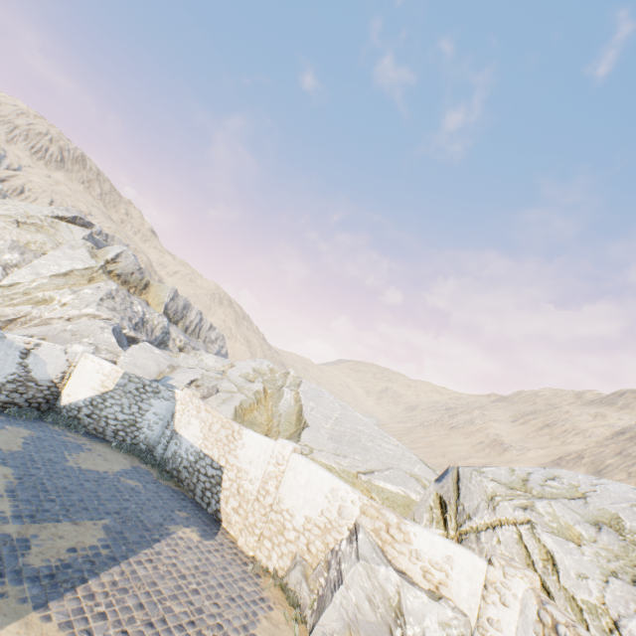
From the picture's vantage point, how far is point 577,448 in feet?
181

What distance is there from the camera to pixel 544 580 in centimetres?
647

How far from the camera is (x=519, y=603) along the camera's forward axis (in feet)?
19.0

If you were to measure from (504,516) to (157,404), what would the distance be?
1371cm

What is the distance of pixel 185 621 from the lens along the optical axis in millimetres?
6211

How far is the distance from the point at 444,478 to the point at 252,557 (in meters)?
6.22

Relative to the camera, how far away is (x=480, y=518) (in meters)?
8.16

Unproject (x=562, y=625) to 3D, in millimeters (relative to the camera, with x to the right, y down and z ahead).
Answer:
(3876, 4866, 5031)

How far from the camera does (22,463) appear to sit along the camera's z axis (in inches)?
377

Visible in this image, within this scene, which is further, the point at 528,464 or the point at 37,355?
the point at 528,464

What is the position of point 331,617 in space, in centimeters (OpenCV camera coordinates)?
(30, 662, 703)

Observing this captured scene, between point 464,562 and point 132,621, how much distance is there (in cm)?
649

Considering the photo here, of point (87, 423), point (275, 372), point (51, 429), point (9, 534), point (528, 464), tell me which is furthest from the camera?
point (528, 464)

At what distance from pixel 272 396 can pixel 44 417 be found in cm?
1107

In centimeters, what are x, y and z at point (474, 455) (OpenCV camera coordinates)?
(2812, 2472, 5712)

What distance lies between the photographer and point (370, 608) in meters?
6.80

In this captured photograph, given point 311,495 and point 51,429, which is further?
point 51,429

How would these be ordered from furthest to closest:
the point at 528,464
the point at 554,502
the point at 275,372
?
1. the point at 528,464
2. the point at 275,372
3. the point at 554,502

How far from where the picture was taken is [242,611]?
704 cm

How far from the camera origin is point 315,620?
7.18m

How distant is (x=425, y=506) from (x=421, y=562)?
8.65ft

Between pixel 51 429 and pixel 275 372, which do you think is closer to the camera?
pixel 51 429

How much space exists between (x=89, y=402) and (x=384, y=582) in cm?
1422
